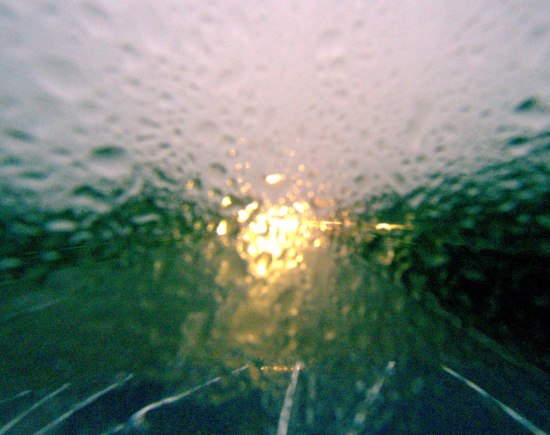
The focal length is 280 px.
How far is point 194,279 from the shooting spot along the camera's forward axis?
8.50 meters

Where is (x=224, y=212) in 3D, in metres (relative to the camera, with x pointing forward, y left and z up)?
(55.06, 9.53, 0.80)

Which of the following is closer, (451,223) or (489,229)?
(489,229)

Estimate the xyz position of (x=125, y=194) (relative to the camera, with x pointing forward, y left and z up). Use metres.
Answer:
(25.72, 13.04, 1.95)

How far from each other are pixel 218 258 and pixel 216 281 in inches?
205

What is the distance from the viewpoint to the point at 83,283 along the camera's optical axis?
8.94 m

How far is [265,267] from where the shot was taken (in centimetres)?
995

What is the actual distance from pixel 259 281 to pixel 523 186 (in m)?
33.2

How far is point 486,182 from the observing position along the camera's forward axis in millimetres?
27210

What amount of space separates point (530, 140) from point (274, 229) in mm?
29174

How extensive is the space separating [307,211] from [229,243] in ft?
63.1

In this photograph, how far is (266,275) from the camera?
27.8 feet

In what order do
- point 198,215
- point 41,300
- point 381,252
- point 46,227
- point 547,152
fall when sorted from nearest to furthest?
point 41,300 < point 381,252 < point 547,152 < point 198,215 < point 46,227

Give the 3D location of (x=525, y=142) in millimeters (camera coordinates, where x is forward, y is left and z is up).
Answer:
(27722, -27046, 8063)

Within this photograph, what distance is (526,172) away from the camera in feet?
76.9

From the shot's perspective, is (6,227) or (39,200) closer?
(6,227)

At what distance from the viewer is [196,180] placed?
3384 cm

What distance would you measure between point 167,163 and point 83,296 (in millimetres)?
21757

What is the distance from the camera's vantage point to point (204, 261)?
1267 centimetres

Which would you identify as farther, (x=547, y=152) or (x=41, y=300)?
(x=547, y=152)

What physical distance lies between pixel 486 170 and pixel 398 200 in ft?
87.2

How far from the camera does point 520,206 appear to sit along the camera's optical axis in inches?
1103

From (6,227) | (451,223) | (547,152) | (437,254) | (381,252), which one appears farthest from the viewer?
(6,227)
